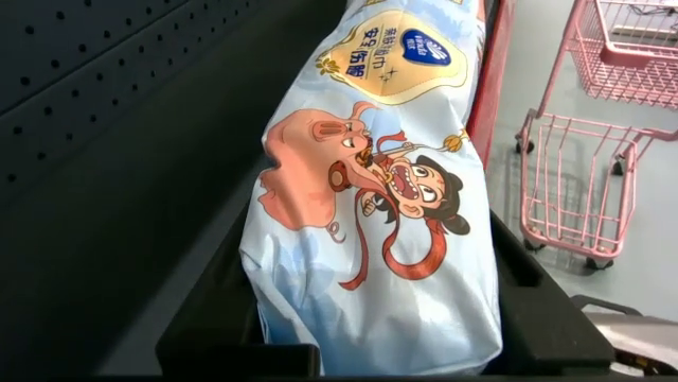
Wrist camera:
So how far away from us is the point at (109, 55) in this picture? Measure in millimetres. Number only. 292
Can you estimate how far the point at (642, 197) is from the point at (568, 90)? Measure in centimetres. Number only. 69.7
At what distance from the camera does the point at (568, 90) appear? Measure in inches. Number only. 70.0
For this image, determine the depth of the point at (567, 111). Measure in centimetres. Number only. 168.3
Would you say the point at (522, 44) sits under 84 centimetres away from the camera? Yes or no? No
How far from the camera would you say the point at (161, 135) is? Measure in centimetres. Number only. 33.0
